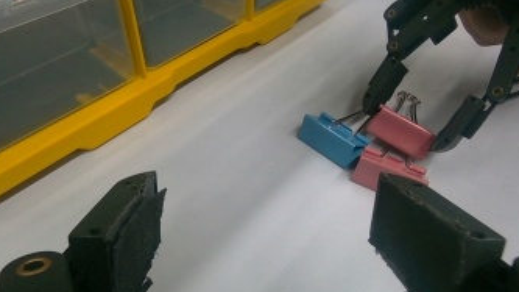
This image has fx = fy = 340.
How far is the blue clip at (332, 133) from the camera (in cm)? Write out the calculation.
Actual size: about 2.3 cm
Edges: (321, 152), (340, 123)
Size in pixels = sqrt((340 - 321)^2 + (152 - 123)^2) = 35 px
Distance = focal length * actual size / size in pixels = 340 * 2.3 / 35 = 22.3 cm
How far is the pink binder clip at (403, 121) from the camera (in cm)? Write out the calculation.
Actual size: about 3.7 cm
Edges: (381, 108), (432, 139)
Size in pixels = sqrt((432 - 381)^2 + (139 - 108)^2) = 60 px
Distance = focal length * actual size / size in pixels = 340 * 3.7 / 60 = 21.0 cm
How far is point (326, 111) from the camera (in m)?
0.270
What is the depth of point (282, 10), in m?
0.329
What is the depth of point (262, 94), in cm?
28.1
